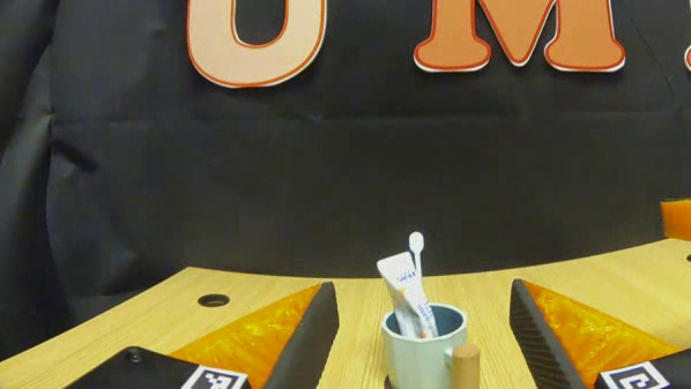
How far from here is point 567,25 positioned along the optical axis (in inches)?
18.46

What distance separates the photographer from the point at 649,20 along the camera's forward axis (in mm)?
430

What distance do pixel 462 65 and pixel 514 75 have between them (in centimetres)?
9.3

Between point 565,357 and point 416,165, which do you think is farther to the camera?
point 416,165

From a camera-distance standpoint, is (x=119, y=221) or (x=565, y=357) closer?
(x=565, y=357)

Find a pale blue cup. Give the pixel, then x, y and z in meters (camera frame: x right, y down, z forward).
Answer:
(417, 371), at (0.060, 0.209, 0.330)

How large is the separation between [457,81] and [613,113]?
0.312 metres

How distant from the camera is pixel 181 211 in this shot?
71.6 centimetres

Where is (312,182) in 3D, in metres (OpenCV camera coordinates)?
(-0.059, -0.022, 0.649)

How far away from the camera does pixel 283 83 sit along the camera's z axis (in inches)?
23.08

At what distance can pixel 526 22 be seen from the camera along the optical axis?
48.0 centimetres

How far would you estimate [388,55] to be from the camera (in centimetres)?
54.3

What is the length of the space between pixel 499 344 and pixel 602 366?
43.0 centimetres

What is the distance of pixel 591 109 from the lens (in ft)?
1.720

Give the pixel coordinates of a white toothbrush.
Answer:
(416, 249)

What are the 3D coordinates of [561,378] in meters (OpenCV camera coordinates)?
(0.056, 0.066, 0.081)

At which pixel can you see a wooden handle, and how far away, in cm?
[467, 378], 27.3 cm

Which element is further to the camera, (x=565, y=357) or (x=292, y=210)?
(x=292, y=210)

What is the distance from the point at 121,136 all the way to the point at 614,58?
95.7 cm

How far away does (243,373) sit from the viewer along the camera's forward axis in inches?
3.72
